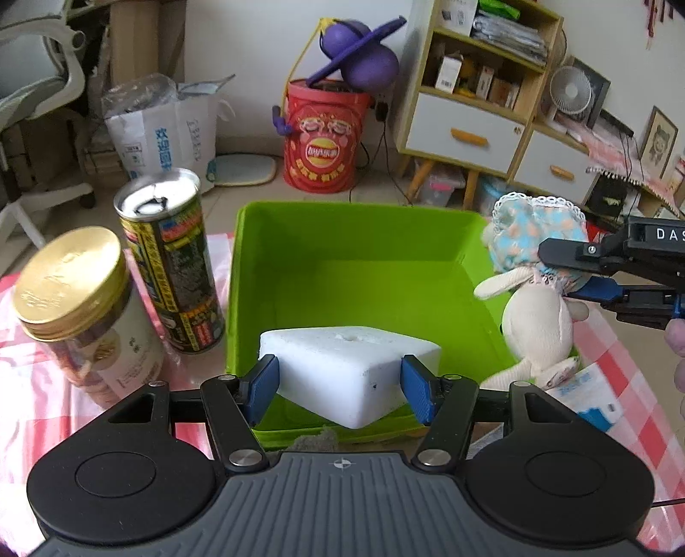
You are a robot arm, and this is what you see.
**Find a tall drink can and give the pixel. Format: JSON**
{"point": [168, 261]}

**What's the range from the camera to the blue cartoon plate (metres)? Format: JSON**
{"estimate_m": null}

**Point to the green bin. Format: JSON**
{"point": [342, 265]}

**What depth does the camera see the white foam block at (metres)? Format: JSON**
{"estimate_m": 0.115}

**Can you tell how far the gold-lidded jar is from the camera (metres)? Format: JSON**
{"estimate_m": 0.121}

